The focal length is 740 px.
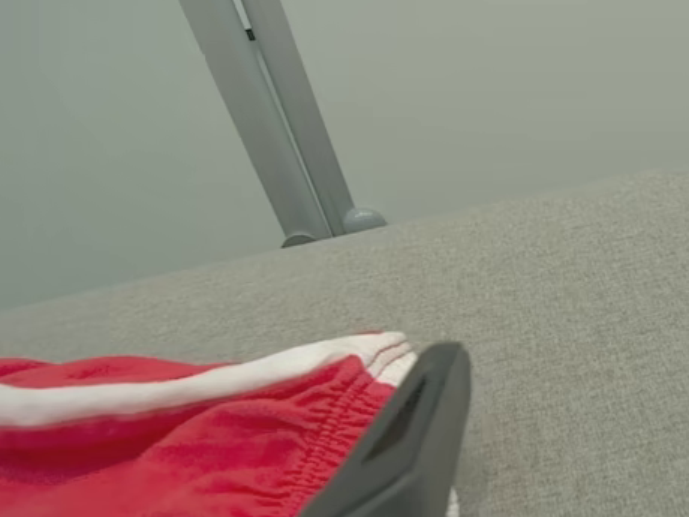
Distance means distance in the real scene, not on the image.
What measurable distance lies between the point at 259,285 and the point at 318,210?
36.7cm

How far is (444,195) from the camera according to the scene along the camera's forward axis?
28.63 inches

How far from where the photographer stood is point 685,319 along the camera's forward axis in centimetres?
24.6

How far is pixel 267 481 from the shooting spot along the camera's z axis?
0.19m

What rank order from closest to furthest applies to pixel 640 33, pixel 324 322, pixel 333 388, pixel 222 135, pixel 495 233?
pixel 333 388, pixel 324 322, pixel 495 233, pixel 640 33, pixel 222 135

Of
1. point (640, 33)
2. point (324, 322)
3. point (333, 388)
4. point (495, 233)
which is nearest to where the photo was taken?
point (333, 388)

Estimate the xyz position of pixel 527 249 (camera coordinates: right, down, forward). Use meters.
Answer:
(0.081, -0.004, 0.331)

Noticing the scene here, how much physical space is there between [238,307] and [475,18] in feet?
1.29

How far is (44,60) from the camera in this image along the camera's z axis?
0.70m

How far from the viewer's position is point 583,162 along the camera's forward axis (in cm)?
68.8

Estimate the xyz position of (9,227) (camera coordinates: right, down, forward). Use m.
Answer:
(-0.285, -0.025, 0.775)

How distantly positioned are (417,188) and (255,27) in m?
0.19

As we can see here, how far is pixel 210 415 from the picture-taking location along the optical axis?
20.3cm

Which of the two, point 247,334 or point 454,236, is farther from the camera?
point 454,236

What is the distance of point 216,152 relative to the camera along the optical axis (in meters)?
0.72

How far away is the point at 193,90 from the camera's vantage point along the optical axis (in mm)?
695

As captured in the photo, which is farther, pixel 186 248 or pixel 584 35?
pixel 186 248

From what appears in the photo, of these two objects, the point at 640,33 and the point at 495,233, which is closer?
the point at 495,233

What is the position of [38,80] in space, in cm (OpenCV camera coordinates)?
(-23.7, -14.3, 70.7)

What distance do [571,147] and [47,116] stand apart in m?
0.45

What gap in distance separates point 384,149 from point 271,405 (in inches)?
21.28

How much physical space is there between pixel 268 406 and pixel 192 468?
24mm

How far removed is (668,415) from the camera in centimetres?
20.8
